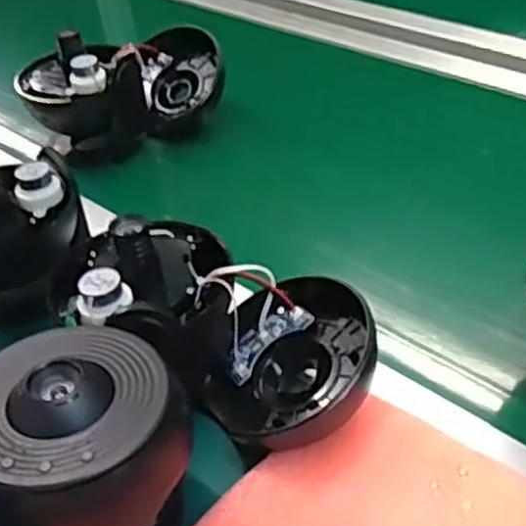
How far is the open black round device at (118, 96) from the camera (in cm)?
72.4
